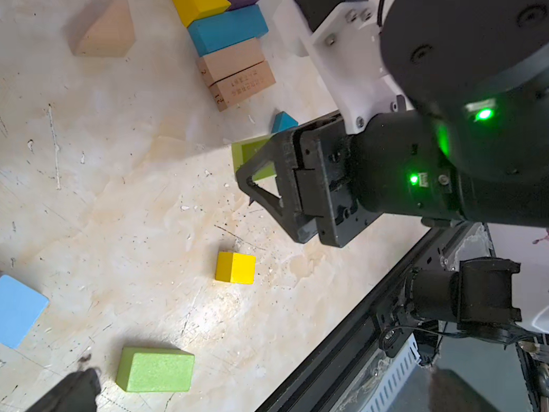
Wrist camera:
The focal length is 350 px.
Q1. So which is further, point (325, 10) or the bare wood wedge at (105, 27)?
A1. Farther: the bare wood wedge at (105, 27)

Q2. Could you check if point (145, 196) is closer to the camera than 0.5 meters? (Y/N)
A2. Y

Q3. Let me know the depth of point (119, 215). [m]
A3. Roughly 0.273 meters from the viewpoint.

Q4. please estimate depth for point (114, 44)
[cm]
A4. It's roughly 26.0 centimeters from the lens.

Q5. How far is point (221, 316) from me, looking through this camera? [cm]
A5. It's about 32.7 centimeters away.

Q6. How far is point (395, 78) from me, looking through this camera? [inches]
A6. I'd say 4.8 inches.

